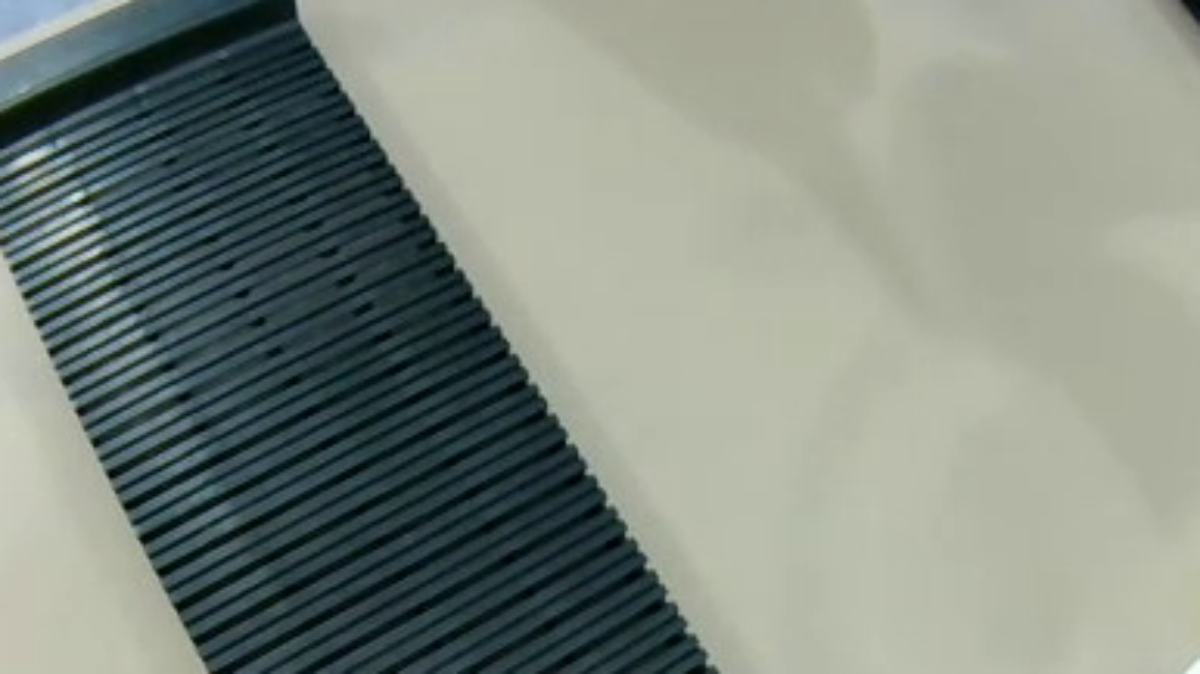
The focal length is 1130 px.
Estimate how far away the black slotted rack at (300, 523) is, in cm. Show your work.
Actual size ≈ 17.4 cm
Endpoints: (176, 602), (528, 380)
Apparent size = √((528 − 176)² + (602 − 380)²) = 416 px
Distance = focal length × actual size ÷ apparent size = 1130 × 17.4 ÷ 416 = 47.3 cm
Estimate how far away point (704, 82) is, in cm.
57.6
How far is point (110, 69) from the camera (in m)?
0.483
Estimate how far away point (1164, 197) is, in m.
0.613
